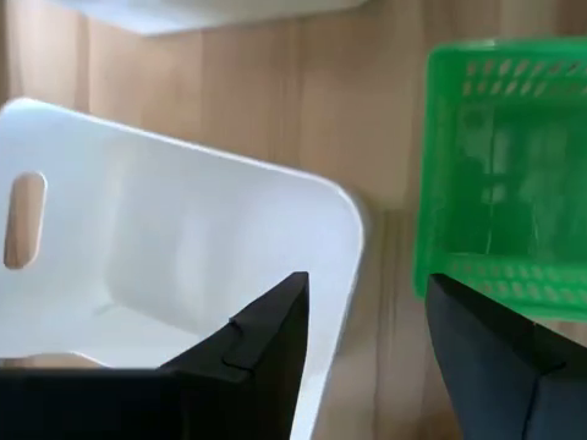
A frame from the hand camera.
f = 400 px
Say whether the green basket at pixel x=574, y=218 is left of the gripper. Answer yes or no.
no
At what distance from the camera does the white solid-walled rectangular plastic basket at pixel x=182, y=224 appear? Answer in mm. Digits only.
269
How deep is the green basket at pixel x=574, y=218 relative to the fingertips, in the gripper's pointing direction? Answer in mm. Digits only.
107
Gripper needs to go left or right to reach the white solid-walled rectangular plastic basket at pixel x=182, y=224?
left
